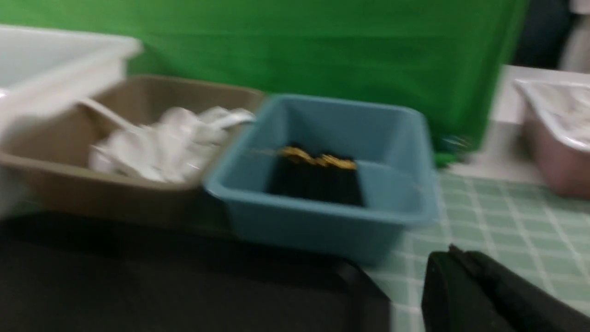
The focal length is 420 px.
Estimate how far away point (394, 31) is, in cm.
58.3
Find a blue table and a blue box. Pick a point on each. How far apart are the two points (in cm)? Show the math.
Blue table: at (507, 221), depth ≈ 53.0 cm
Blue box: at (323, 230), depth ≈ 40.9 cm
Offset in the image plane ≈ 23.8 cm
Depth offset = 53.0 - 40.9 = 12.1 cm
Distance = √(offset in the image plane² + depth offset²) = √(23.8² + 12.1²) = 26.7 cm
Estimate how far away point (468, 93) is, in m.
0.606
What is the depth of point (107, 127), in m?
0.596
